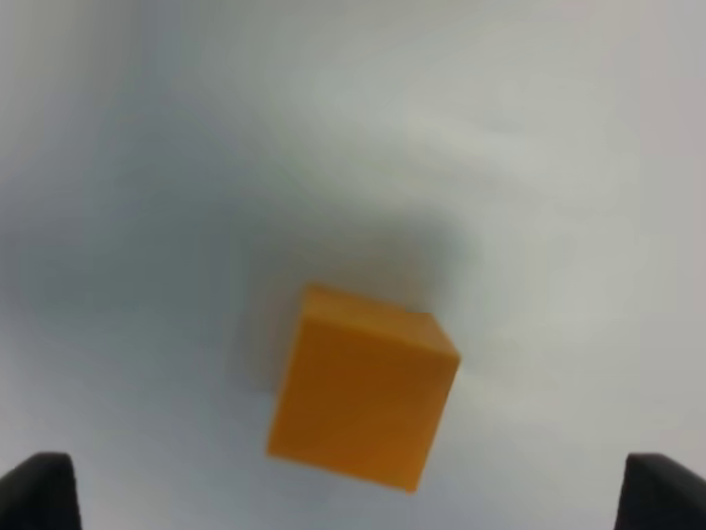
how far from the orange cube are the gripper tips right now 0.063 m.
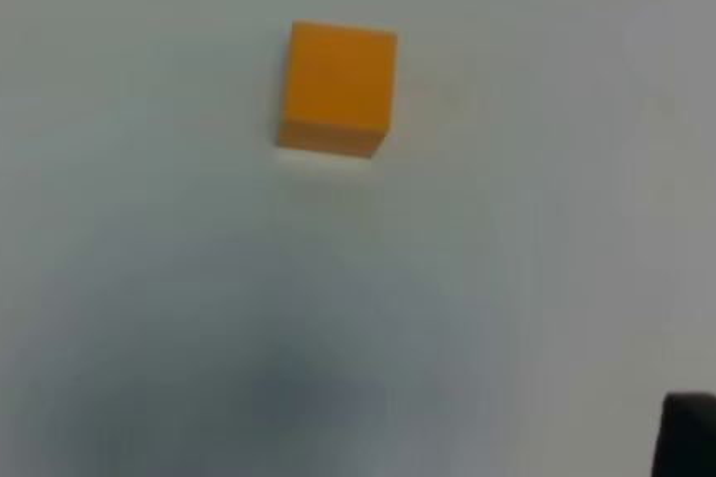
how far from the orange cube are the gripper tips right now 0.258 m.
